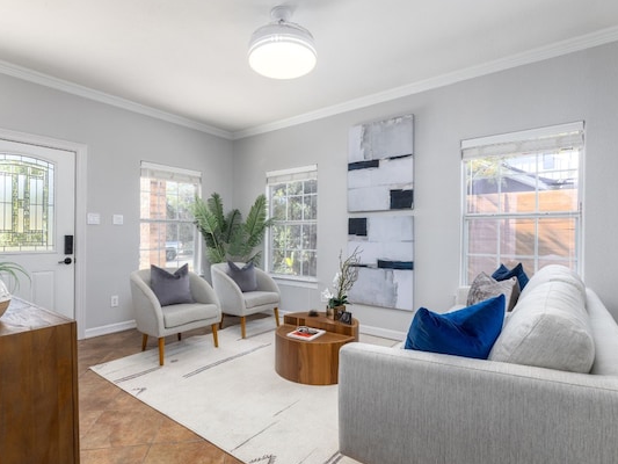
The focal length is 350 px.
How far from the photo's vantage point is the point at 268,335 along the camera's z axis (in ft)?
12.7

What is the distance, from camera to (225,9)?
2.40 metres

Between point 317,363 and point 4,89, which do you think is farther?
point 4,89

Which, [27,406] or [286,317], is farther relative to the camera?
[286,317]

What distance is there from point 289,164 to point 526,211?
9.09ft

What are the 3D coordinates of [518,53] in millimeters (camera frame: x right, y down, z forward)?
(1819, -1551, 3172)

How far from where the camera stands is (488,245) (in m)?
3.47

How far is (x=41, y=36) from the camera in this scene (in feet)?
8.66

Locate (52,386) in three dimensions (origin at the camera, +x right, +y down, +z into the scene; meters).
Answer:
(-0.76, 0.46, 0.99)

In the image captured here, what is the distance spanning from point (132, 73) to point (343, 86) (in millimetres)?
2107

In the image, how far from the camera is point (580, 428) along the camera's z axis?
1135 mm

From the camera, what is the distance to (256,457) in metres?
1.80

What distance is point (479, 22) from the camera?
8.72 feet

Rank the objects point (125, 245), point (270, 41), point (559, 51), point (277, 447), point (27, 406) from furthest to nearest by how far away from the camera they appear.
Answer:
1. point (125, 245)
2. point (559, 51)
3. point (270, 41)
4. point (277, 447)
5. point (27, 406)

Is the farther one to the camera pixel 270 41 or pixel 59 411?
pixel 270 41

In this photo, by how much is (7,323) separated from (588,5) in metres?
3.67

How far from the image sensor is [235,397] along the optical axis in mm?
2420

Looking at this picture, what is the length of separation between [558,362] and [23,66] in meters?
4.44

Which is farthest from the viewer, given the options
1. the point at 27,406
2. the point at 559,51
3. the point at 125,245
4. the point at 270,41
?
the point at 125,245

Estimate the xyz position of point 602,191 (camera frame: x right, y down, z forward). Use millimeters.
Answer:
(2299, -315, 2904)

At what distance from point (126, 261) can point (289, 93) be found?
268cm

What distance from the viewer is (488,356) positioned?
1.46 m

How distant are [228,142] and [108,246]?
239 centimetres
